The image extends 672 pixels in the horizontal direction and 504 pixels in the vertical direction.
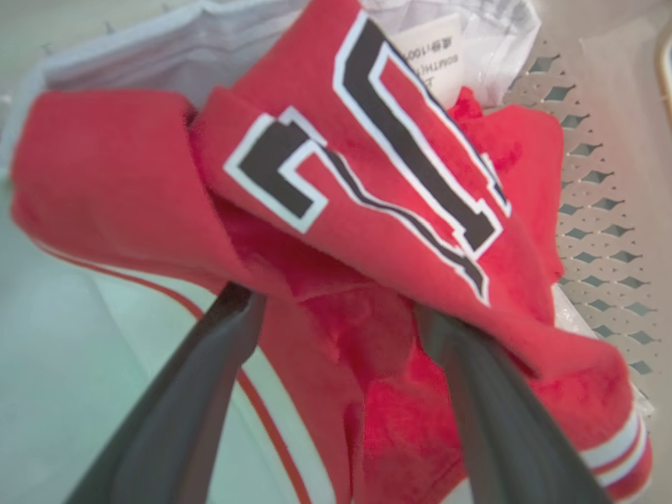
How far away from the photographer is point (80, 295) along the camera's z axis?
0.115 meters

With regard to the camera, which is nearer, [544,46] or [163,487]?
[163,487]

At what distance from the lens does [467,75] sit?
12.6cm

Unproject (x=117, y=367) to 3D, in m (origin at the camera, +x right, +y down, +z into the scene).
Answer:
(-0.079, 0.042, 0.121)

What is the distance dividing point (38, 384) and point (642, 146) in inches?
9.02

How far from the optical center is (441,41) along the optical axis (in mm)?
114

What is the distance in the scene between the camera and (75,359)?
116 mm

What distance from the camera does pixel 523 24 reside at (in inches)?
4.61

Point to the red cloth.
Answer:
(373, 209)

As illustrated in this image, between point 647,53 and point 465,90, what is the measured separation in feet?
0.187

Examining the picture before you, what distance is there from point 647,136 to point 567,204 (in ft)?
0.126

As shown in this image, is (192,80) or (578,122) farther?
(578,122)

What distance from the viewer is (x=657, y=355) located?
0.470ft

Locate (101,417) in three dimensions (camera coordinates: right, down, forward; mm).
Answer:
(-83, 59, 119)

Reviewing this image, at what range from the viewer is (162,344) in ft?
0.413

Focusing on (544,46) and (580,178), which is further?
(580,178)

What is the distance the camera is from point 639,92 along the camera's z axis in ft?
0.368

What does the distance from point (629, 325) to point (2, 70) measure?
30.9 cm
